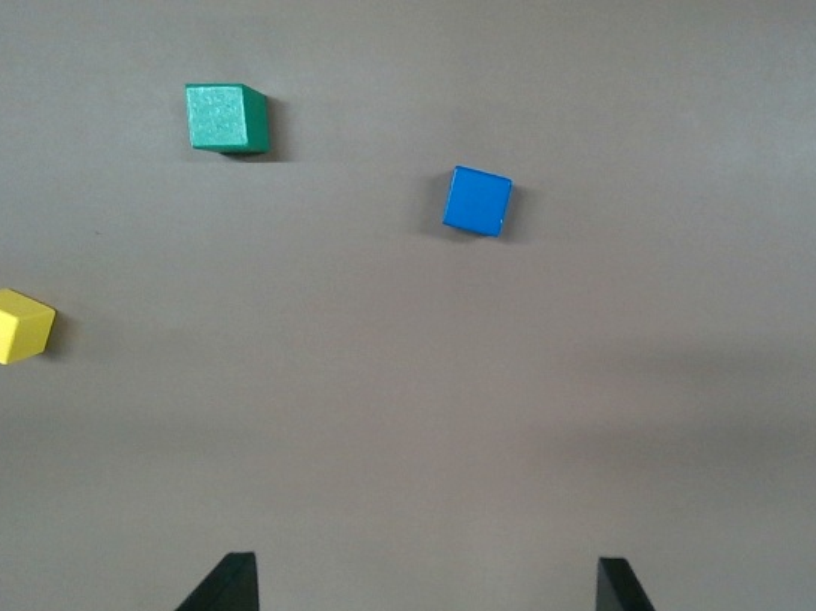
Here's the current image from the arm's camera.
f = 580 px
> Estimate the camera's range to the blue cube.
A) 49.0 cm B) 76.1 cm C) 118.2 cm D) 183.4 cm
A
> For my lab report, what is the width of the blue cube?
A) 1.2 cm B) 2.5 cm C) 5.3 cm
C
